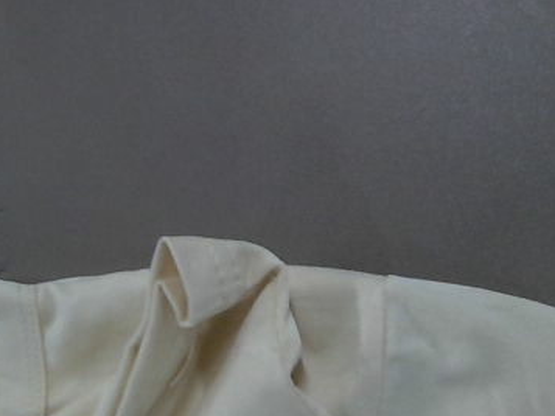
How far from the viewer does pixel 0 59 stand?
9.97 inches

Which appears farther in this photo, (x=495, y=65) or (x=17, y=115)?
(x=17, y=115)

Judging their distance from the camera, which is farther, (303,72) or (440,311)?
(303,72)

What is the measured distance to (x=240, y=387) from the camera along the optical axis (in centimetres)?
21.6

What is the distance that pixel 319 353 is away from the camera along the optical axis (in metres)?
0.211

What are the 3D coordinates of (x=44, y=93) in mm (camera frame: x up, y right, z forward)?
(40, -83, 248)

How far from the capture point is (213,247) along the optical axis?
22.0 cm

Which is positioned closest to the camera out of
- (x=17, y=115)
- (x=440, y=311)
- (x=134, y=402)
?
(x=440, y=311)

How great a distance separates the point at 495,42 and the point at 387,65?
0.031m

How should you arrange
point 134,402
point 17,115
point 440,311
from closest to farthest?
point 440,311 < point 134,402 < point 17,115

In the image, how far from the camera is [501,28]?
215 mm

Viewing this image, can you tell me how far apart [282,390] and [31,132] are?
0.406 feet

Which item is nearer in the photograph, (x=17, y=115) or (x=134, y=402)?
(x=134, y=402)

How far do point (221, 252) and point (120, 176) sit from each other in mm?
46

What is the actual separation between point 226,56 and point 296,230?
0.062 meters

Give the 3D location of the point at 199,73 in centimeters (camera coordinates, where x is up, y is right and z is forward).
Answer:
(4.5, -2.6, 23.5)

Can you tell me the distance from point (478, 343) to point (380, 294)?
1.14 inches

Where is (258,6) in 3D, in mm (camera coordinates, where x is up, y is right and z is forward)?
(66, -6, 233)

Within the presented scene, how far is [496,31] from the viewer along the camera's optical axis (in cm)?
21.5

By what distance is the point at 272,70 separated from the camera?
9.04 inches

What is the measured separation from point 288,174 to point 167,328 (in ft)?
0.199

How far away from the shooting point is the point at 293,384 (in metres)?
0.212

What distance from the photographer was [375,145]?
0.717 ft
